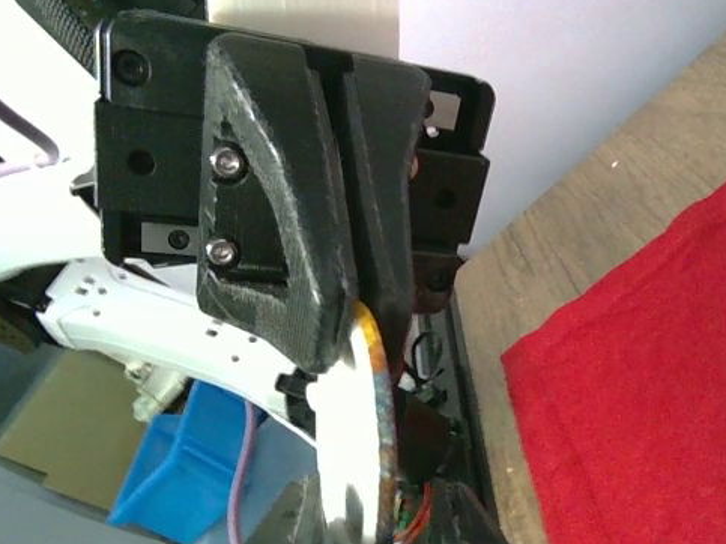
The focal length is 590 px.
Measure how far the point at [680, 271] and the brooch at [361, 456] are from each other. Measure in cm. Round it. 38cm
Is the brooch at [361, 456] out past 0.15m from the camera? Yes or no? no
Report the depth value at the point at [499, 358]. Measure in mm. 497mm
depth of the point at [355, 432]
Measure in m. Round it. 0.08m
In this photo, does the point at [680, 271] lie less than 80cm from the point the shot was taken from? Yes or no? yes
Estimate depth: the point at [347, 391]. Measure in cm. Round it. 9cm
